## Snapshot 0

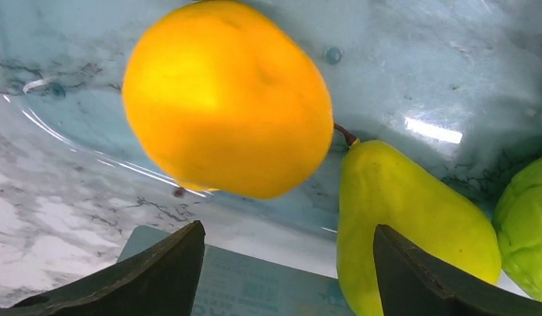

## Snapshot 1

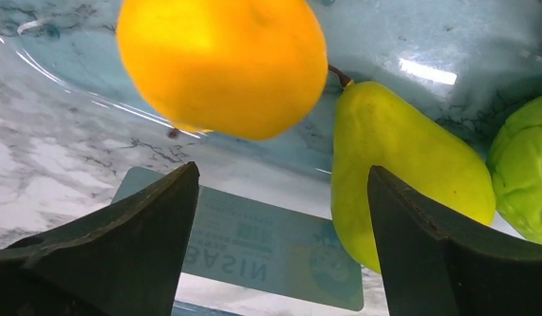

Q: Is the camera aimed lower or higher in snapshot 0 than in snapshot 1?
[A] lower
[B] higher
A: B
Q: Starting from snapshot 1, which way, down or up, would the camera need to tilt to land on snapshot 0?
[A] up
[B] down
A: A
